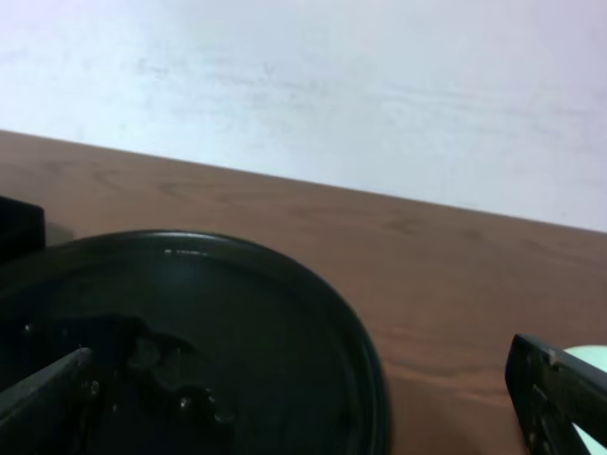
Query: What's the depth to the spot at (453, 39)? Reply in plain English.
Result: The depth of the spot at (453, 39) is 50.1 centimeters.
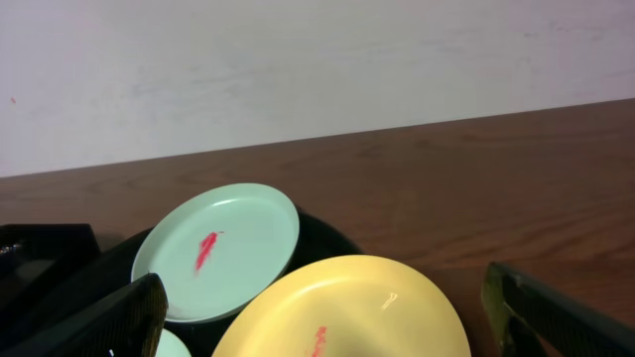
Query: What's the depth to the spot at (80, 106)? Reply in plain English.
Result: The depth of the spot at (80, 106) is 59.9 centimeters.
